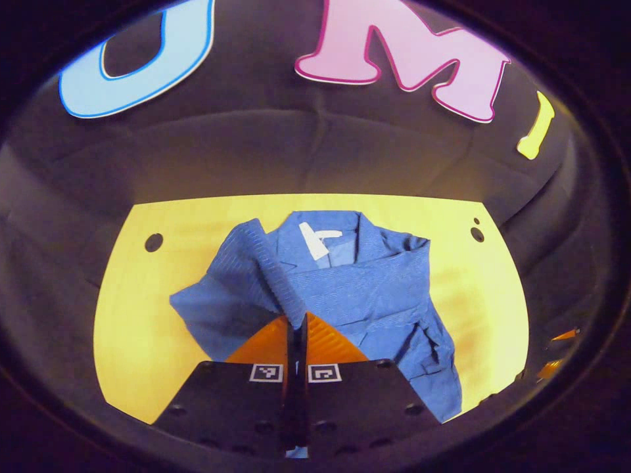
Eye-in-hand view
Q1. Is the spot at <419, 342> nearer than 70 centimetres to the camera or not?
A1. Yes

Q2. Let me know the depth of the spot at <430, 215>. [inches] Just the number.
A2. 20.9

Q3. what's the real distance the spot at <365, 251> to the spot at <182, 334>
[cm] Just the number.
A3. 42.7

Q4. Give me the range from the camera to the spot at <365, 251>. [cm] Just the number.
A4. 43.4

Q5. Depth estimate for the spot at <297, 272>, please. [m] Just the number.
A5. 0.388

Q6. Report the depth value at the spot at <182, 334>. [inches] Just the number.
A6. 12.3

